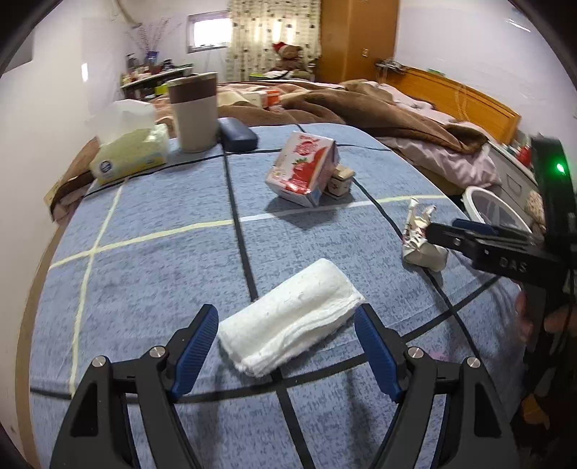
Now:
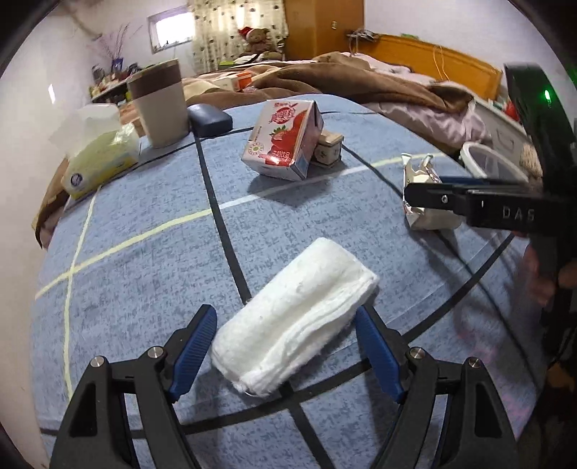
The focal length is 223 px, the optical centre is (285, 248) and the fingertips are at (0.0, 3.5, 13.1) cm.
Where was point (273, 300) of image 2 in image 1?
[278, 302]
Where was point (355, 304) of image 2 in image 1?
[343, 316]
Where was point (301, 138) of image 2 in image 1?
[318, 171]
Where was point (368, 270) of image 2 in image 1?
[357, 291]
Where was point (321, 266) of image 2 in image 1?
[320, 281]
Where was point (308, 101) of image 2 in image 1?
[329, 139]
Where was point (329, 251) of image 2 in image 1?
[328, 270]
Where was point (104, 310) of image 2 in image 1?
[123, 290]
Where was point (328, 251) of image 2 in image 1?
[327, 271]
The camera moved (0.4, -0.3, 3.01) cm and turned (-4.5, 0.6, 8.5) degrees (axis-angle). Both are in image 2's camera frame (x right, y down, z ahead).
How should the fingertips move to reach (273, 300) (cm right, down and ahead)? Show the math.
Same point in image 1: (278, 302)
Lens distortion: small
Without the rotation = (278, 302) rotated by (4.5, -0.6, -8.5) degrees = (282, 284)
Shift in y = 284 - 300 = -16 px
Pixels from centre = 284 - 248 = 36 px
Depth = (focal length × move down - pixels from centre × move ahead) / shift = (223 × (-0.3) - 36 × 3.01) / (-16) = (-66.9 - 108.36) / (-16) = -175.26 / (-16) = 11.0 cm
Right of the camera = (x - centre x) × depth / focal length = (273 - 285) × 11.0 / 223 = -0.6 cm
Down from the camera = (y - centre y) × depth / focal length = (300 - 248) × 11.0 / 223 = 2.6 cm
From the fingertips = (right, down, depth) - fingertips = (-0.6, 2.6, 11.0) - (0.0, 3.5, 13.1) = (-0.6, -0.9, -2.1) cm
Would the fingertips close on that exact spot? maybe
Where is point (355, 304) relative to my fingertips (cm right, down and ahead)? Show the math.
Same point in image 1: (343, 316)
Lens distortion: small
Without the rotation = (343, 316) rotated by (4.5, -0.6, -8.5) degrees = (347, 288)
Shift in y = 288 - 304 = -16 px
Pixels from centre = 288 - 248 = 40 px
Depth = (focal length × move down - pixels from centre × move ahead) / shift = (223 × (-0.3) - 40 × 3.01) / (-16) = (-66.9 - 120.4) / (-16) = -187.3 / (-16) = 11.7 cm
Right of the camera ≈ 3.9 cm
Down from the camera ≈ 3.1 cm
From the fingertips = (right, down, depth) - fingertips = (3.9, 3.1, 11.7) - (0.0, 3.5, 13.1) = (3.9, -0.4, -1.4) cm
Would the fingertips close on that exact spot? maybe
